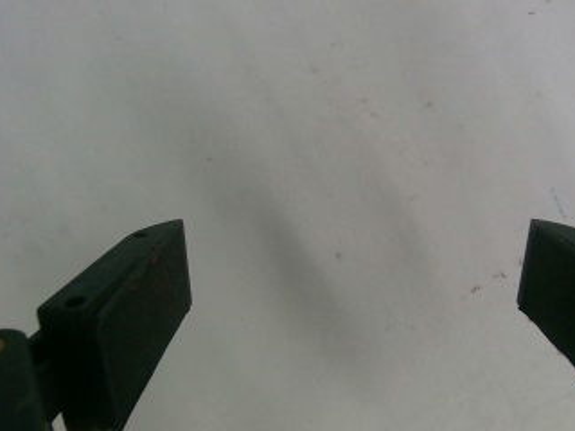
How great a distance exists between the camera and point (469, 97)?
0.455ft

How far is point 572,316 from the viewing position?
71mm

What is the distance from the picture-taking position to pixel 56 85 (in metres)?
0.139

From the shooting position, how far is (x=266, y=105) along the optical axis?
0.140 meters

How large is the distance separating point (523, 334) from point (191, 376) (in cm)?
13.5

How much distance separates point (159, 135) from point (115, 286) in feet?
0.276

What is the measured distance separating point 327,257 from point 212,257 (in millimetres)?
43

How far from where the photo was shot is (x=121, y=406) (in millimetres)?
69

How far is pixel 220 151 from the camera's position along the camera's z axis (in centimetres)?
14.2

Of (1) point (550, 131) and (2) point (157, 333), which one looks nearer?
(2) point (157, 333)

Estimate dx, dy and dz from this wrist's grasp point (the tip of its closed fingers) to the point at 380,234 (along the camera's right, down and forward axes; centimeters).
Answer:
(1.7, 0.1, 3.6)

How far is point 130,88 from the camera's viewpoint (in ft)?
0.457

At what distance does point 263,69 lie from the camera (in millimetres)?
138

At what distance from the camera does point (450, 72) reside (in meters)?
0.137

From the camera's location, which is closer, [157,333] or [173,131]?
[157,333]

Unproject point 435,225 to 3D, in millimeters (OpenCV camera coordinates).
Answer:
(57, 4, 146)

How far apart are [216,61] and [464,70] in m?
0.089

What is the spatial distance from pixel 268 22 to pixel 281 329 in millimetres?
113

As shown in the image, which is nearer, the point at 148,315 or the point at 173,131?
the point at 148,315

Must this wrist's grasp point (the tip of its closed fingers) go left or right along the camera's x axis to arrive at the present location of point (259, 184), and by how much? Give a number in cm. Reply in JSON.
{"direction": "left", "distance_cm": 2.8}

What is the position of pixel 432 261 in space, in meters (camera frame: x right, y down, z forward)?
(0.057, 0.018, 0.148)

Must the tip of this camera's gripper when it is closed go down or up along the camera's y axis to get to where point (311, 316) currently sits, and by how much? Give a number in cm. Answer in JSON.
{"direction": "down", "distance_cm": 3.3}

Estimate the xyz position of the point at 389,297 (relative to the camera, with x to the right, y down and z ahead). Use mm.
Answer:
(40, 32, 151)

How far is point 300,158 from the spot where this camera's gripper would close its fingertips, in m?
0.043

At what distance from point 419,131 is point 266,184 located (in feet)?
0.195
